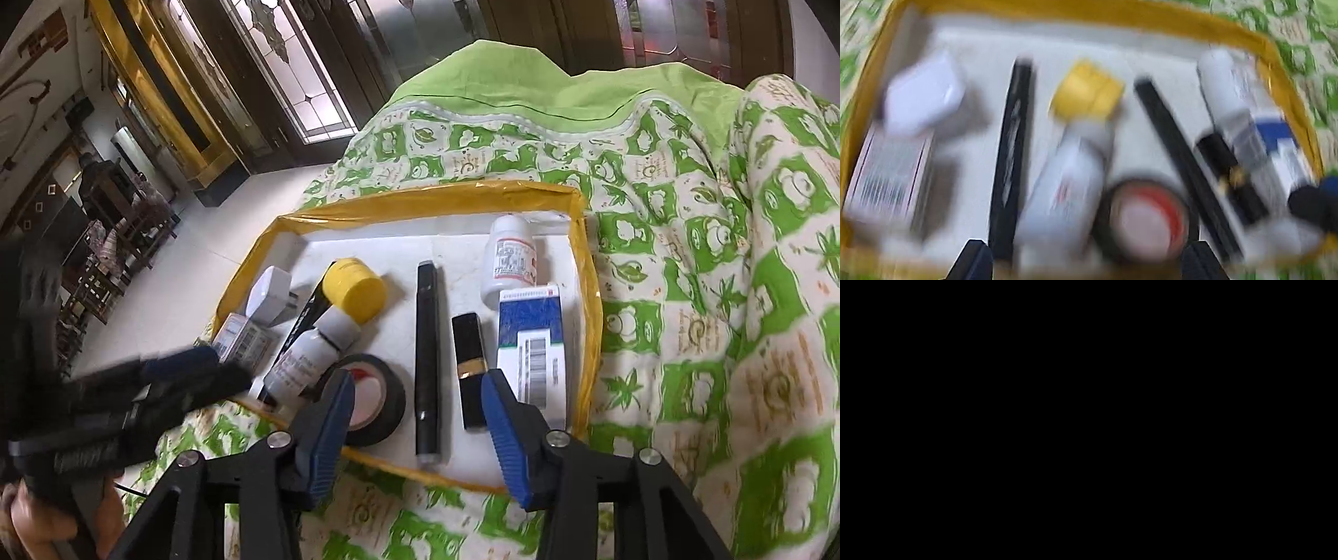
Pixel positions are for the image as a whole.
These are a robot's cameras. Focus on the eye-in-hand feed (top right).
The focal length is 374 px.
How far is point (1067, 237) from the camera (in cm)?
16.9
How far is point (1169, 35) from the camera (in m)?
0.286
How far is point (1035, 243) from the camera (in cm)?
17.1
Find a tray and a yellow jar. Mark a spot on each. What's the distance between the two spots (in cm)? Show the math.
Tray: at (1069, 3), depth ≈ 25.5 cm
Yellow jar: at (1087, 97), depth ≈ 21.4 cm
Difference across the image ≈ 7.7 cm
Depth difference = 25.5 - 21.4 = 4.1 cm
Total distance = √(difference across the image² + depth difference²) = √(7.7² + 4.1²) = 8.7 cm
